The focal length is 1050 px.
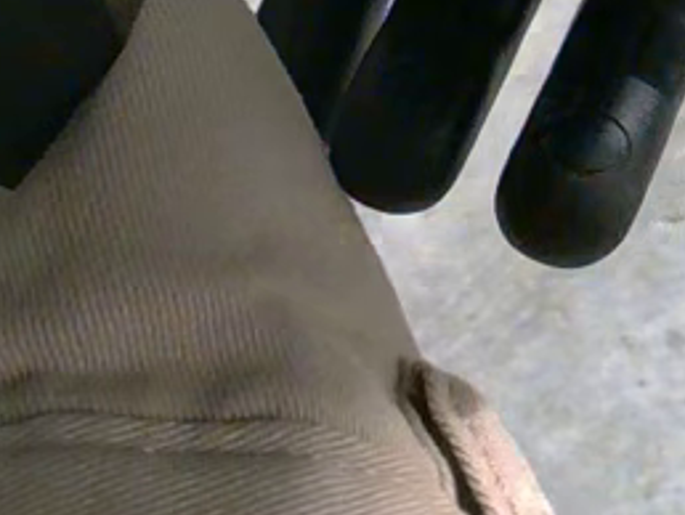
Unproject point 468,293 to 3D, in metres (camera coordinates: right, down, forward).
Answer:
(0.085, 0.025, 0.735)

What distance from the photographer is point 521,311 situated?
28.35 inches

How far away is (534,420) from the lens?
2.315 ft

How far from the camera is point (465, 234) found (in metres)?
0.741

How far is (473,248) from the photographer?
29.06 inches

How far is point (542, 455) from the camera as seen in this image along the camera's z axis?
69.8 cm

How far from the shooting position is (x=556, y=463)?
2.285ft

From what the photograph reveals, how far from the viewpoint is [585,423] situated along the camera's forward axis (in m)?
0.696

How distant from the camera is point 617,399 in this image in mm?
691

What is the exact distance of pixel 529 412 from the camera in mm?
707
